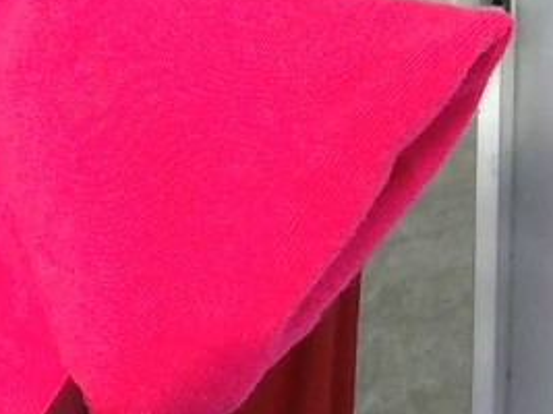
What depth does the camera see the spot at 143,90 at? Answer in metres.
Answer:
0.135 m
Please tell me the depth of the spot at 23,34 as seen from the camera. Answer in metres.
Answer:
0.152 m
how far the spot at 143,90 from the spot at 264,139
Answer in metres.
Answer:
0.023 m
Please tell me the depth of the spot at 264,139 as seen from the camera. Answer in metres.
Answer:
0.126 m
